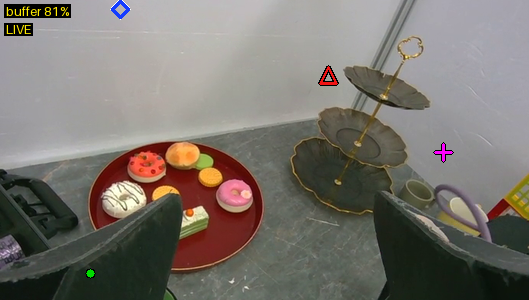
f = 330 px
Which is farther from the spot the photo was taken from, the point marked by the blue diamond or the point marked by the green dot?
The point marked by the blue diamond
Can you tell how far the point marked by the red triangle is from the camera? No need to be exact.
920 mm
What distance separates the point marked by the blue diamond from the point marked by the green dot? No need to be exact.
582 mm
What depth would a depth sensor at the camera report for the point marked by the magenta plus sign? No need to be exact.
858 mm
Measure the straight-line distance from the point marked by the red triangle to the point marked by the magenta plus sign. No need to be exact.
372 mm
